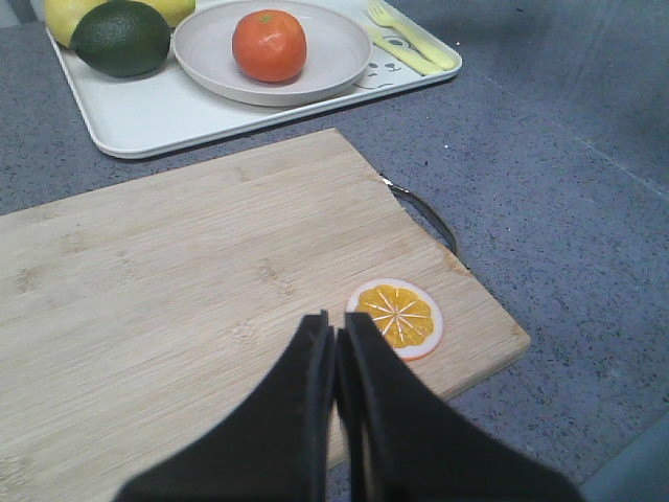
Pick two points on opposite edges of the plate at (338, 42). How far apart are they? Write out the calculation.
Physical size ~ 19.5 cm
Opposite edges: (175, 53), (371, 53)
Apparent size = 371 - 175 = 196 px
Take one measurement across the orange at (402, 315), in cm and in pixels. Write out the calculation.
Physical size ~ 5.8 cm
Opposite edges: (365, 282), (436, 345)
Apparent size = sqrt((436 - 365)**2 + (345 - 282)**2) = 95 px
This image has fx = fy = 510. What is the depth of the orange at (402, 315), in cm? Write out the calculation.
Depth = focal length * physical size / apparent size = 510 * 5.8 / 95 = 31.1 cm
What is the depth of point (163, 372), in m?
0.277
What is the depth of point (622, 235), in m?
0.399
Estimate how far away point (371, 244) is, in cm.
35.4
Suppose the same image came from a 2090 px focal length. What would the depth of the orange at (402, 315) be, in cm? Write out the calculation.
Depth = focal length * physical size / apparent size = 2090 * 5.8 / 95 = 127.6 cm
